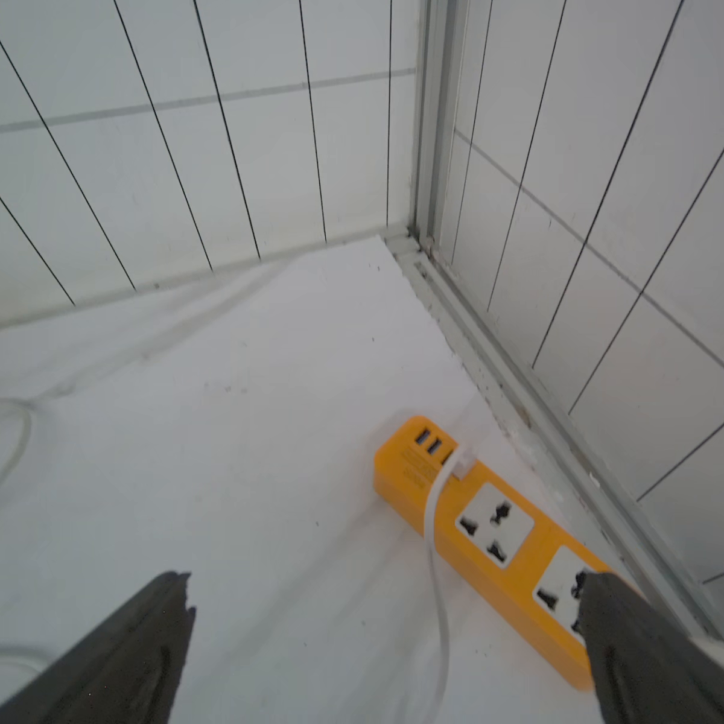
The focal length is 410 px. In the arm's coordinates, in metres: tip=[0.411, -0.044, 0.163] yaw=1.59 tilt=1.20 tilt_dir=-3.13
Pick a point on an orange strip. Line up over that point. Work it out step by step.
Orange strip: pixel (489, 527)
Going straight down, the gripper lands at: (388, 681)
Offset right in the picture ≈ 0.055 m
Offset up in the picture ≈ 0.061 m
Picture right, in the arm's axes = (cos(yaw), sin(yaw)) = (cos(1.59), sin(1.59)) = (-0.019, 1.000)
Picture up, in the arm's axes = (-sin(yaw), cos(yaw)) = (-1.000, -0.019)
Move = offset right × picture right + offset up × picture up = 0.055 × (-0.019, 1.000) + 0.061 × (-1.000, -0.019) = (-0.062, 0.054) m
New position = tip + move = (0.411, -0.044) + (-0.062, 0.054) = (0.349, 0.010) m
Distance to move = √((-0.062)² + 0.054²) = 0.082 m
Lined up before the move (within 0.02 m)? 0.082 ≥ 0.02, so no
